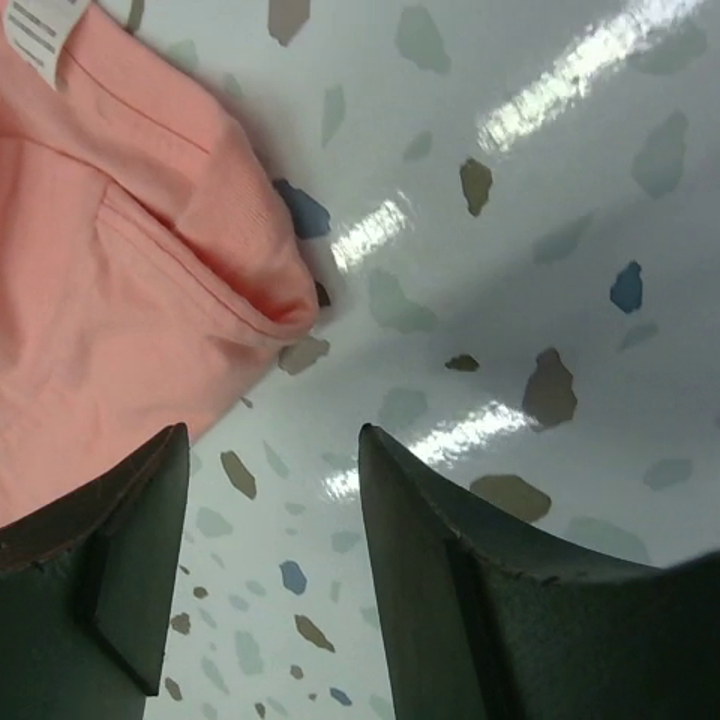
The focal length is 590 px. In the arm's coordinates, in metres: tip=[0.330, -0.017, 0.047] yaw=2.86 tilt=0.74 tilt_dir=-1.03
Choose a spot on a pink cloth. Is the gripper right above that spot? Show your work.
Pink cloth: pixel (41, 276)
Where the gripper would land: (346, 386)
Offset right in the image ~ -0.135 m
Offset up in the image ~ 0.017 m
Image right, in the arm's axes = (cos(yaw), sin(yaw)) = (cos(2.86), sin(2.86)) = (-0.961, 0.278)
Image up, in the arm's axes = (-sin(yaw), cos(yaw)) = (-0.278, -0.961)
Move = offset right * image right + offset up * image up = -0.135 * (-0.961, 0.278) + 0.017 * (-0.278, -0.961) = (0.125, -0.054) m
New position = tip + move = (0.330, -0.017) + (0.125, -0.054) = (0.455, -0.071) m
Length of the move = sqrt(0.125**2 + (-0.054)**2) = 0.136 m
Lined up (within 0.02 m)? 0.136 >= 0.02, so no
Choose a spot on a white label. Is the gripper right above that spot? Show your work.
White label: pixel (36, 26)
Where the gripper would land: (346, 386)
Offset right in the image ~ -0.114 m
Offset up in the image ~ 0.104 m
Image right, in the arm's axes = (cos(yaw), sin(yaw)) = (cos(2.86), sin(2.86)) = (-0.961, 0.278)
Image up, in the arm's axes = (-sin(yaw), cos(yaw)) = (-0.278, -0.961)
Move = offset right * image right + offset up * image up = -0.114 * (-0.961, 0.278) + 0.104 * (-0.278, -0.961) = (0.081, -0.132) m
New position = tip + move = (0.330, -0.017) + (0.081, -0.132) = (0.411, -0.149) m
Length of the move = sqrt(0.081**2 + (-0.132)**2) = 0.155 m
Lined up (within 0.02 m)? 0.155 >= 0.02, so no
